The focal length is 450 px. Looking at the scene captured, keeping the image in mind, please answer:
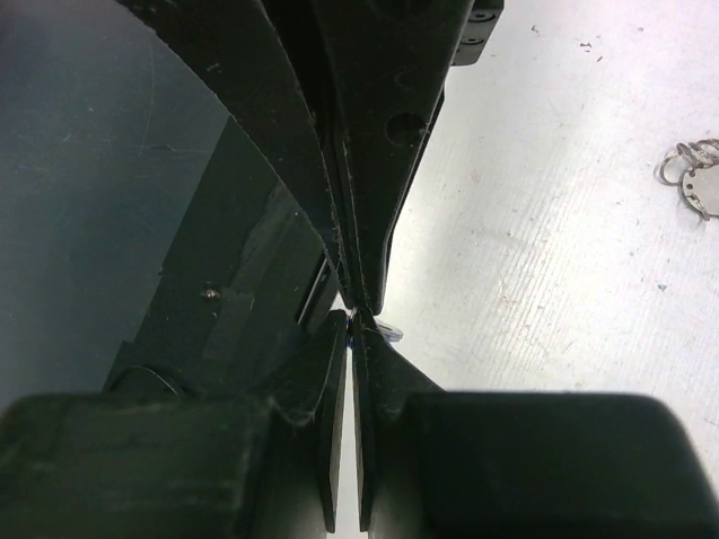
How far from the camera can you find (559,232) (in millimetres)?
339

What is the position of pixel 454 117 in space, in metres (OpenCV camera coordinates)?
(0.078, -0.126, 0.367)

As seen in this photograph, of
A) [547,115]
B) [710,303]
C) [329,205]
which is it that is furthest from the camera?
[547,115]

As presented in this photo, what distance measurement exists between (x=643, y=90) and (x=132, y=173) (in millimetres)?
444

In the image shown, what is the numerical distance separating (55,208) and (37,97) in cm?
12.3

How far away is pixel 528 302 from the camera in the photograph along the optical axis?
1.102ft

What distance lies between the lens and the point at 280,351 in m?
0.367

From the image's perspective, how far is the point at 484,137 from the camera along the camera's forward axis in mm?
360

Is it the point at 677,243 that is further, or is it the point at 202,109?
the point at 202,109

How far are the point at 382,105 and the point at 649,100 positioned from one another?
353 millimetres

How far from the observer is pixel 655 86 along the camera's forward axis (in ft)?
1.121

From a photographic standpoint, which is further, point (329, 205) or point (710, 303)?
point (710, 303)

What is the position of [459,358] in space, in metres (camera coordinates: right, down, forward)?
(0.076, 0.067, 0.339)

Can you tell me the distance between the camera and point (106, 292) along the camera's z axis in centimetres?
40.2

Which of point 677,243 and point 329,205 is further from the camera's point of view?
point 677,243

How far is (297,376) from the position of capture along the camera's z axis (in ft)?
0.294

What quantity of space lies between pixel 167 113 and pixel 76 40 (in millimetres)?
143

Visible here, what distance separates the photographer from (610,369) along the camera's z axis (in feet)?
1.047

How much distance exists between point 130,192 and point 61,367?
17.1 cm

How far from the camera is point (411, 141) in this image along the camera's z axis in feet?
0.304

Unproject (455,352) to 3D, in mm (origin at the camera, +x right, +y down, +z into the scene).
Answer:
(73, 63, 340)

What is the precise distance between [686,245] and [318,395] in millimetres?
348

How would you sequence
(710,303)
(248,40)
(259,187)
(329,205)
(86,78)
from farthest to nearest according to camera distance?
(86,78), (259,187), (710,303), (329,205), (248,40)
